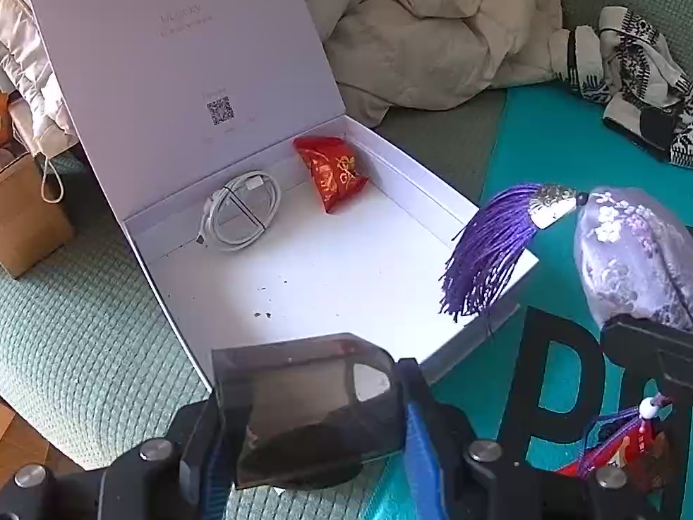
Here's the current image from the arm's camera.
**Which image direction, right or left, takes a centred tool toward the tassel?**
Right

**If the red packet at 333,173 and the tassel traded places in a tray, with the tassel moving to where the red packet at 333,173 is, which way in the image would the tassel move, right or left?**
Left

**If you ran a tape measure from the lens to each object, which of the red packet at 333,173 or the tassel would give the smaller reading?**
The tassel

